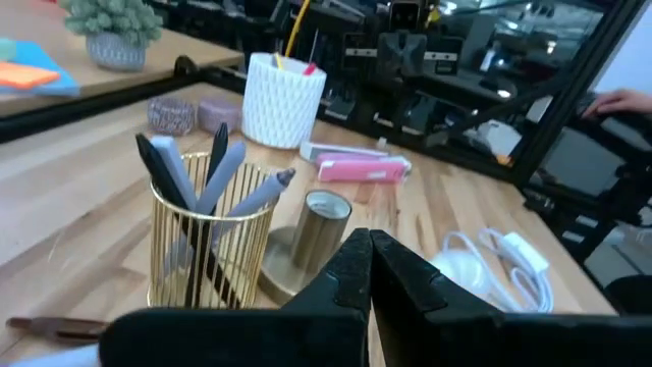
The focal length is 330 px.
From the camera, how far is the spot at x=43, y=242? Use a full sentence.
The spot at x=43, y=242 lies at roughly 252 mm from the camera.
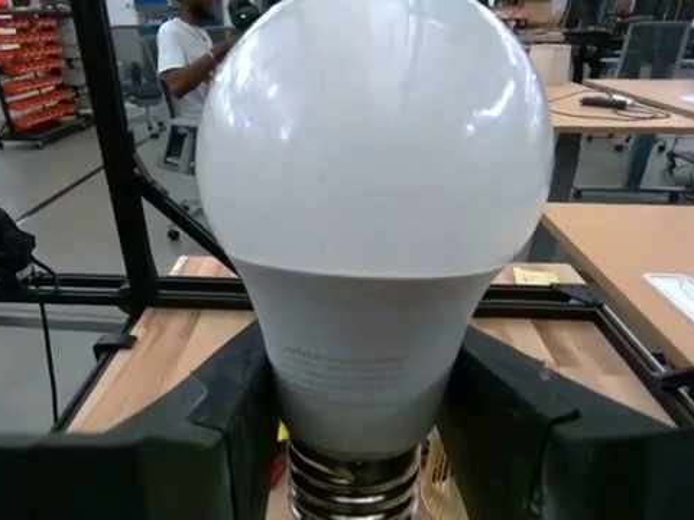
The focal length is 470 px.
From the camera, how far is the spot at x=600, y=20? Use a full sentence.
The spot at x=600, y=20 lies at roughly 4156 mm from the camera.
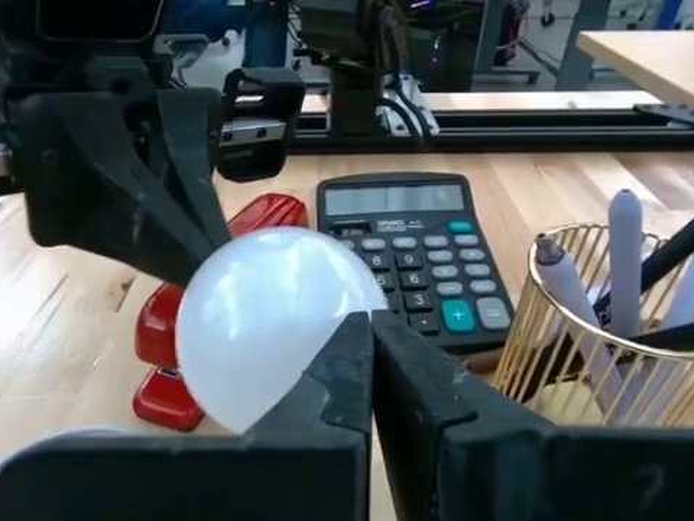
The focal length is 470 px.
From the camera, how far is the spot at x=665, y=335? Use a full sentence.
The spot at x=665, y=335 lies at roughly 181 mm from the camera.
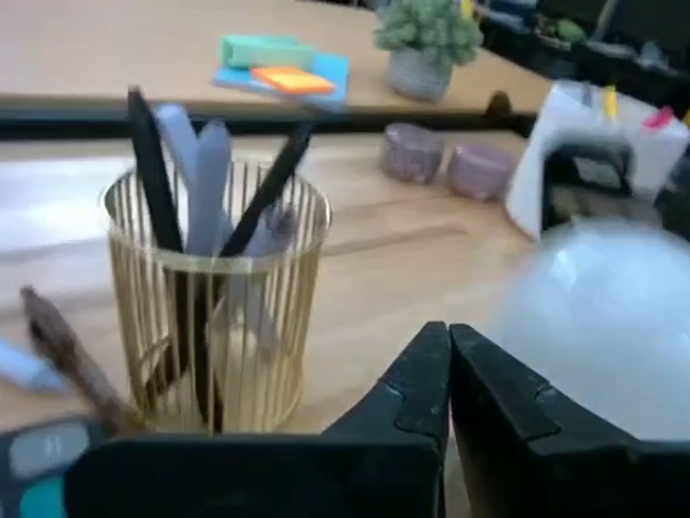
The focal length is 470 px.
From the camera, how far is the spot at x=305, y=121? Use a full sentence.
The spot at x=305, y=121 lies at roughly 500 mm from the camera.
